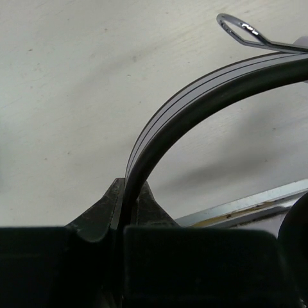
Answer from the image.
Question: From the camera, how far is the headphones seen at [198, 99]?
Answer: About 9.3 centimetres from the camera.

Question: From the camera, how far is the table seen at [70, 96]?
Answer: About 30.2 centimetres from the camera.

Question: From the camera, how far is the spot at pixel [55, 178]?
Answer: About 33.3 centimetres from the camera.

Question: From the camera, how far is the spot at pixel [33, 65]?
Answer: About 29.6 centimetres from the camera.

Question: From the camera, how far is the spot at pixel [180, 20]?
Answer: About 27.0 centimetres from the camera.

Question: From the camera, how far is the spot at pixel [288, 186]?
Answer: About 30.8 centimetres from the camera.

